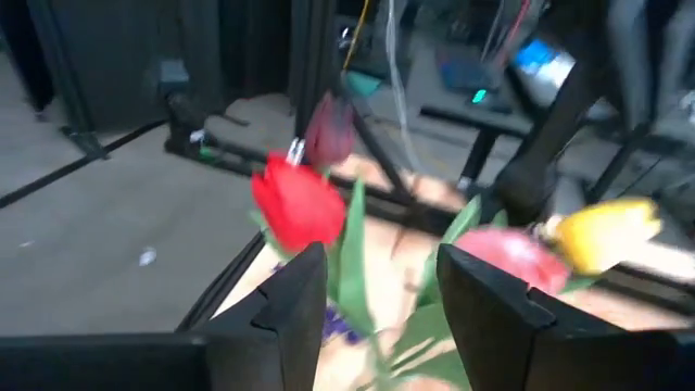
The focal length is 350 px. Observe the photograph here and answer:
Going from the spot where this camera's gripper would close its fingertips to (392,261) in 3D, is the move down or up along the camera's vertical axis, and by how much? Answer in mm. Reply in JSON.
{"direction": "down", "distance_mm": 83}

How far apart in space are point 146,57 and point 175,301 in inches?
56.08

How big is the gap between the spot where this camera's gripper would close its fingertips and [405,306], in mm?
400

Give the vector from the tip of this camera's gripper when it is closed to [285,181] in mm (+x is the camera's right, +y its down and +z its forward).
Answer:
(-38, -24, 30)

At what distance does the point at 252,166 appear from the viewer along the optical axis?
0.656 m

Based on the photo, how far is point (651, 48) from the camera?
194 mm

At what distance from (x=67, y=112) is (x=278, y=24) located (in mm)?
1452

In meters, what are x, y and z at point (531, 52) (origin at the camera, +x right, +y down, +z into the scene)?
(0.567, -0.457, 1.114)

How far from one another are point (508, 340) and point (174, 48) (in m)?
2.416

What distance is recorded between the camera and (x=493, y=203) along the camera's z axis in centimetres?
55.5

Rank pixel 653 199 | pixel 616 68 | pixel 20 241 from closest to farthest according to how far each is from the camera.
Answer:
1. pixel 616 68
2. pixel 20 241
3. pixel 653 199

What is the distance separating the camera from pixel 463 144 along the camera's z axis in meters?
2.831

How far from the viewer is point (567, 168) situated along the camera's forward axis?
2.685 m

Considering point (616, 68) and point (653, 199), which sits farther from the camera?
point (653, 199)

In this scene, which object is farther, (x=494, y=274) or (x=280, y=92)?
(x=280, y=92)

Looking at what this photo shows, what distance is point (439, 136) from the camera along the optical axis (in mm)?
2884

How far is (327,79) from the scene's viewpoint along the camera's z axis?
1.647 feet

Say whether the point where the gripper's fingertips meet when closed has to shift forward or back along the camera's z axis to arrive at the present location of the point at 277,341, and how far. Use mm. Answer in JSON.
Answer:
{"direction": "back", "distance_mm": 52}

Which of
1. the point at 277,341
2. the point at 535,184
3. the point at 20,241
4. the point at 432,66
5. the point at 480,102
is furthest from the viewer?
the point at 20,241

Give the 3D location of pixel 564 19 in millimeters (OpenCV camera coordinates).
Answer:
(125, -105, 208)

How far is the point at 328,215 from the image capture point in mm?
151

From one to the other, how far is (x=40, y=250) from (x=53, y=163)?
2.106ft

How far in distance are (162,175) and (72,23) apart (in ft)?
2.656

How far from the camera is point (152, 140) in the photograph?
83.54 inches

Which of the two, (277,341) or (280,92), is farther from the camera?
(280,92)

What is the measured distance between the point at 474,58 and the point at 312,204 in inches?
50.99

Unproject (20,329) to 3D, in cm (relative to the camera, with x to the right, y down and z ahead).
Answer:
(-110.4, 44.3, 114.8)
